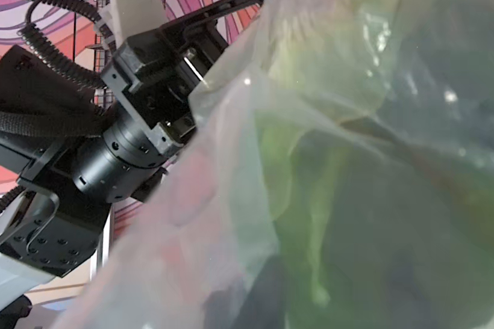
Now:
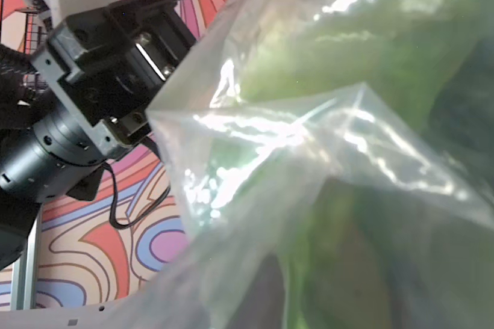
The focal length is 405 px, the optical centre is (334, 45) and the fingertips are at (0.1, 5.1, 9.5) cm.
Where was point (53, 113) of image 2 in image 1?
[119, 122]
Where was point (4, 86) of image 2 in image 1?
[79, 102]
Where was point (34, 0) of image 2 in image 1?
[101, 28]
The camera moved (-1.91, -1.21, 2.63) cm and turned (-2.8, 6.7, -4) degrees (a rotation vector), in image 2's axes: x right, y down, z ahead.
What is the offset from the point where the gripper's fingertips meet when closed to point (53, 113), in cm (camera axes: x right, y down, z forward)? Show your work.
Same point in image 1: (119, 122)
Lens distortion: small
Without the rotation = (119, 122) rotated by (2.8, -6.7, 4) degrees = (51, 89)
Disparity in y = 89 - 113 = -24 px
Pixels from centre = 89 - 45 = 44 px
Depth = (focal length * move down - pixels from centre * move ahead) / disparity = (405 * (-1.21) - 44 * 2.63) / (-24) = (-490.05 - 115.72) / (-24) = -605.77 / (-24) = 25.2 cm
Right of the camera ≈ -17.4 cm
Down from the camera ≈ 4.0 cm
Offset = (right, down, depth) - fingertips = (-17.4, 4.0, 25.2) - (0.1, 5.1, 9.5) = (-17.5, -1.1, 15.7) cm
Between the fingers? no
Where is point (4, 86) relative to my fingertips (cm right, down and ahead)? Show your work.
Same point in image 1: (79, 102)
Lens distortion: small, but non-square pixels can throw off triangulation
Estimated depth ≈ 23.9 cm
Right of the camera = (x - centre x) * depth / focal length = (4 - 334) * 23.9 / 405 = -19.5 cm
Down from the camera = (y - centre y) * depth / focal length = (86 - 45) * 23.9 / 405 = 2.4 cm
Offset = (right, down, depth) - fingertips = (-19.5, 2.4, 23.9) - (0.1, 5.1, 9.5) = (-19.6, -2.7, 14.4) cm
Between the fingers? no
